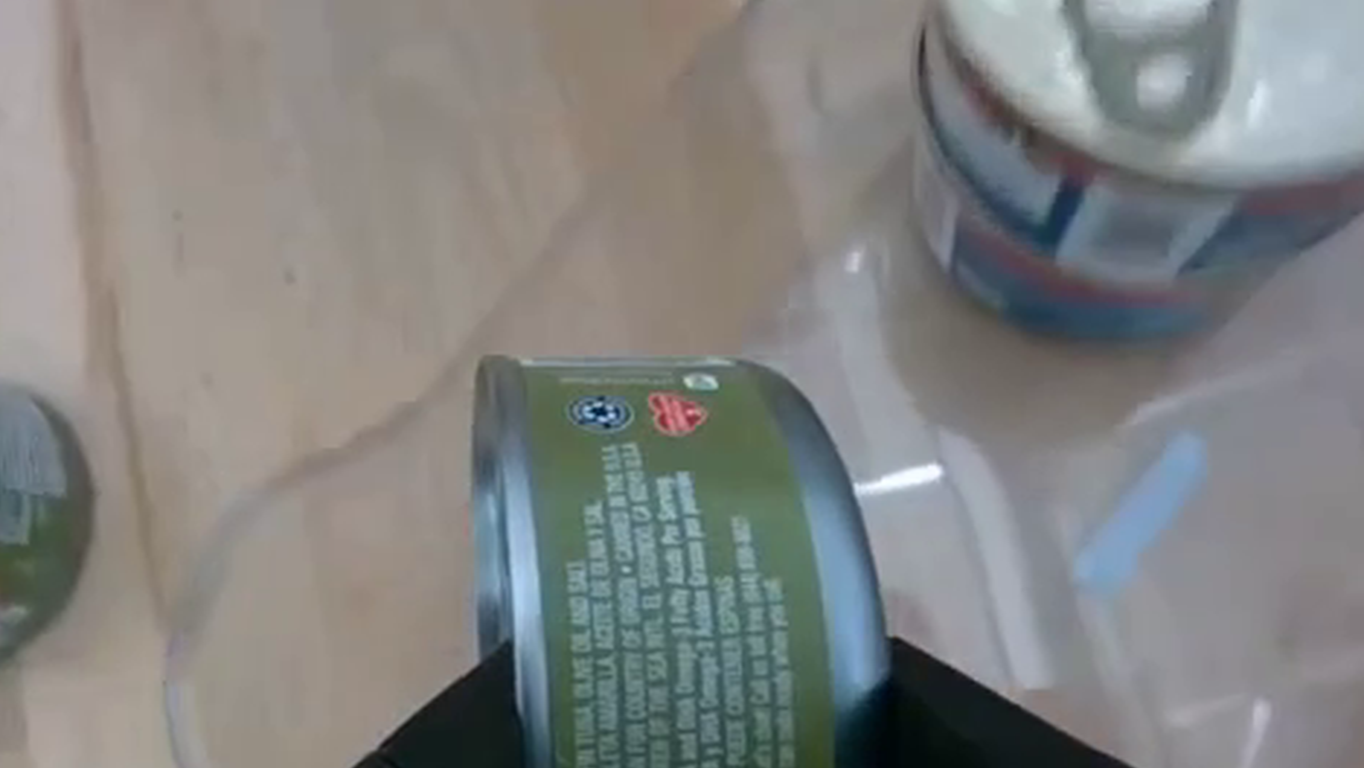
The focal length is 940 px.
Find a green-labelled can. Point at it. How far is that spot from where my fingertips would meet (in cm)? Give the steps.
Where the fingertips would meet: at (698, 676), depth ≈ 10.9 cm
Green-labelled can: at (679, 670), depth ≈ 8.3 cm
Forward = object depth - fingertip depth = 8.3 - 10.9 = -2.6 cm
Right of the fingertips ≈ -0.4 cm
Down from the fingertips ≈ -0.5 cm
Total distance = sqrt(forward^2 + right^2 + down^2) = sqrt((-2.6)^2 + (-0.4)^2 + (-0.5)^2) = 2.7 cm
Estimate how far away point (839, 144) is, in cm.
22.2
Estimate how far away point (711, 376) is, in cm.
10.5
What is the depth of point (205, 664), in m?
0.241
